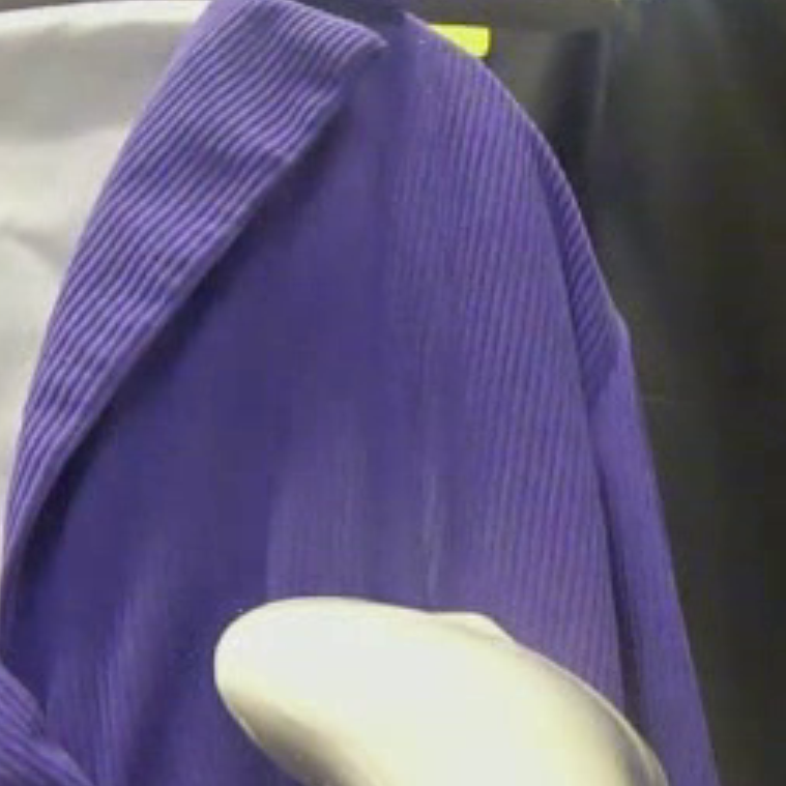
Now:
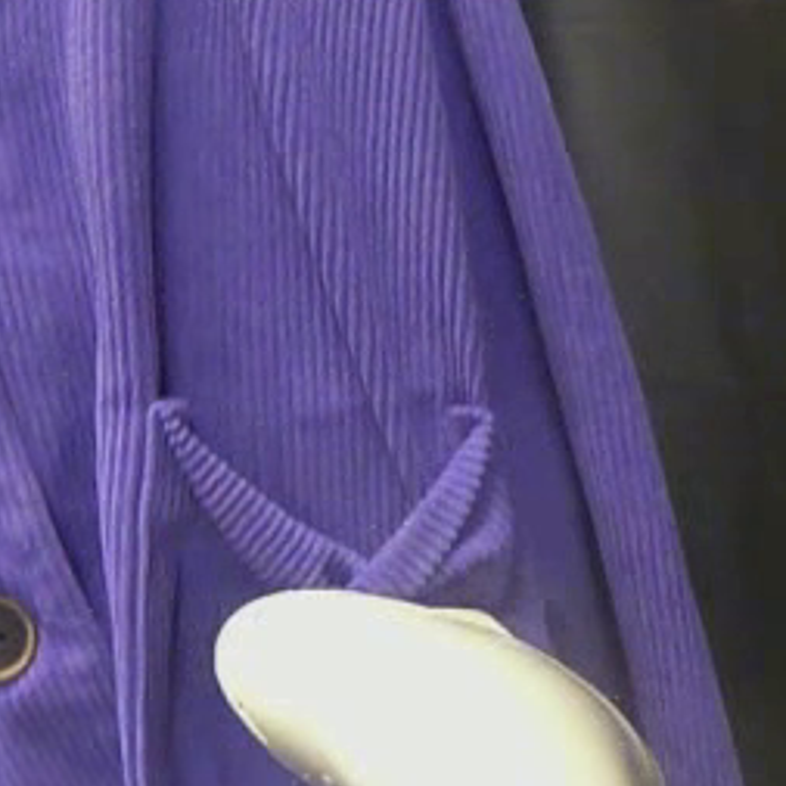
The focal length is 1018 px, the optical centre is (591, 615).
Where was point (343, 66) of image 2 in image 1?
hidden
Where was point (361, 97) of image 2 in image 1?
out of view
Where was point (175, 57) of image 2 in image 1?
hidden
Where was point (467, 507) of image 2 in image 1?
out of view
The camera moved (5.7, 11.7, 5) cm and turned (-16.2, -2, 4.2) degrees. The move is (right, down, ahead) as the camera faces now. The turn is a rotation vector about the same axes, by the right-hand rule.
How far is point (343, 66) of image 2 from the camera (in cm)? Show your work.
In image 1: hidden, so can't triangulate
Depth ≈ 20.1 cm
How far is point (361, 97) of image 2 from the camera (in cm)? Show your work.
In image 1: out of view, so can't triangulate
Depth ≈ 20.6 cm
